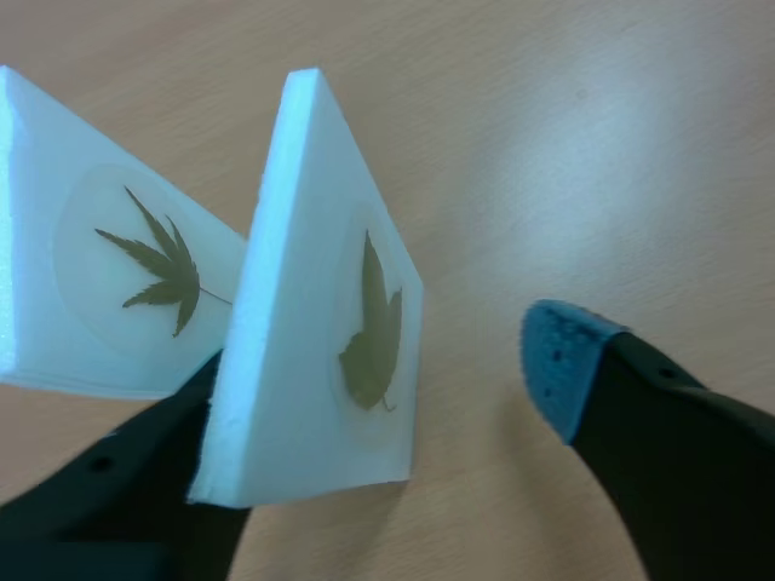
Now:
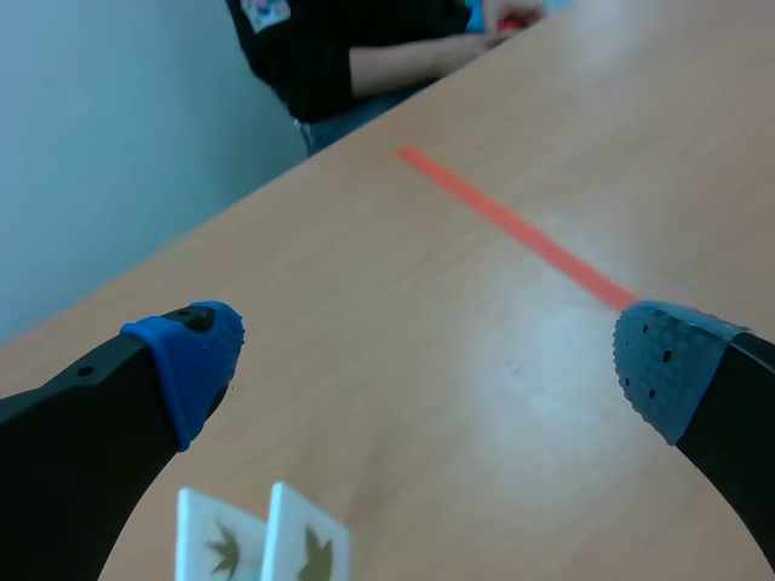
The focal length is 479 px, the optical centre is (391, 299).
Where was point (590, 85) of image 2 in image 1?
out of view
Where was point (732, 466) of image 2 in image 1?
on the gripper
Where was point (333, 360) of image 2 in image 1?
[399, 0]
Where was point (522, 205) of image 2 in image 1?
out of view
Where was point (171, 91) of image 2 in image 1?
out of view
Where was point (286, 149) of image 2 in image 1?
out of view
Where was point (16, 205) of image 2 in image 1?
out of view
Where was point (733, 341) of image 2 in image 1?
on the gripper
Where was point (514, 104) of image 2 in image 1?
out of view
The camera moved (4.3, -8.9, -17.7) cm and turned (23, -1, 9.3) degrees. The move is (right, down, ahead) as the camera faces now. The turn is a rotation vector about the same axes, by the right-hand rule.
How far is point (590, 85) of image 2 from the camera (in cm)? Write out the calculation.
In image 1: out of view, so can't triangulate
Depth by eye ≈ 54.8 cm
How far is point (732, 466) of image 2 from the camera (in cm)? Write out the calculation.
In image 1: it moves with the camera, so can't triangulate
Depth by eye ≈ 8.3 cm
